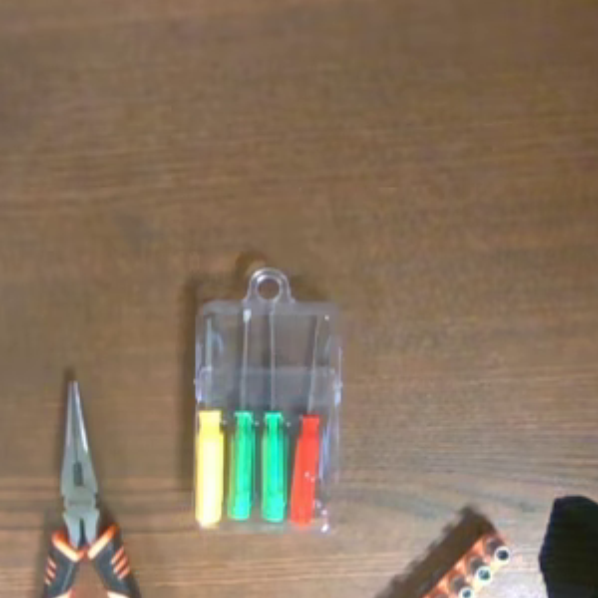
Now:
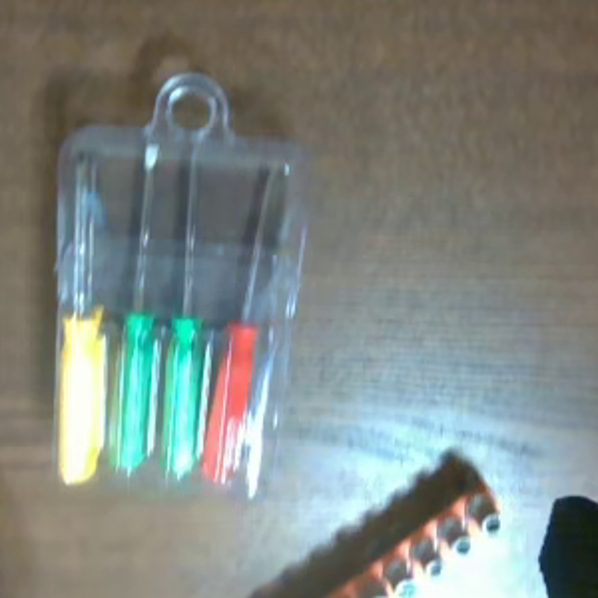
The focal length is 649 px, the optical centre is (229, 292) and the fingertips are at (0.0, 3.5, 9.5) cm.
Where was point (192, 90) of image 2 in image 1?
[268, 277]
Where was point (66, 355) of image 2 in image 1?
[200, 438]
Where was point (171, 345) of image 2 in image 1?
[264, 430]
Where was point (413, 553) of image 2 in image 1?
[450, 585]
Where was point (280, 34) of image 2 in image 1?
[315, 245]
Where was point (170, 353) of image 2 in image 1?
[264, 436]
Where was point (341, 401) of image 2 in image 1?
[383, 473]
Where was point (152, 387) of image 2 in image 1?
[253, 459]
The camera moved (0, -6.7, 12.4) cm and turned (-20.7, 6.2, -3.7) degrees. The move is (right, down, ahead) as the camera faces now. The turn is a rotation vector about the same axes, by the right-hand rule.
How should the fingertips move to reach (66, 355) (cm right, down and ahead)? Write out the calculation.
In image 1: (200, 438)
Lens distortion: small
Corrected for the turn = (200, 438) rotated by (20.7, -6.2, 3.7) degrees = (127, 196)
Shift in y = 196 - 355 = -159 px
Pixels from centre = 196 - 292 = -96 px
Depth = (focal length * move down - pixels from centre * move ahead) / shift = (649 * (-6.7) - (-96) * 12.4) / (-159) = (-4348.3 - (-1190.4)) / (-159) = -3157.9 / (-159) = 19.9 cm
Right of the camera = (x - centre x) * depth / focal length = (66 - 229) * 19.9 / 649 = -5.0 cm
Down from the camera = (y - centre y) * depth / focal length = (355 - 292) * 19.9 / 649 = 1.9 cm
From the fingertips = (right, down, depth) - fingertips = (-5.0, 1.9, 19.9) - (0.0, 3.5, 9.5) = (-5.0, -1.6, 10.4) cm
Between the fingers? no
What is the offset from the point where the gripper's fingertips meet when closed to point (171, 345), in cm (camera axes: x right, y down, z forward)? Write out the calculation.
In image 1: (264, 430)
Lens distortion: small
Corrected for the turn = (264, 430) rotated by (20.7, -6.2, 3.7) degrees = (192, 192)
Shift in y = 192 - 345 = -153 px
Pixels from centre = 192 - 292 = -100 px
Depth = (focal length * move down - pixels from centre * move ahead) / shift = (649 * (-6.7) - (-100) * 12.4) / (-153) = (-4348.3 - (-1240)) / (-153) = -3108.3 / (-153) = 20.3 cm
Right of the camera = (x - centre x) * depth / focal length = (171 - 229) * 20.3 / 649 = -1.8 cm
Down from the camera = (y - centre y) * depth / focal length = (345 - 292) * 20.3 / 649 = 1.7 cm
From the fingertips = (right, down, depth) - fingertips = (-1.8, 1.7, 20.3) - (0.0, 3.5, 9.5) = (-1.8, -1.8, 10.8) cm
Between the fingers? no
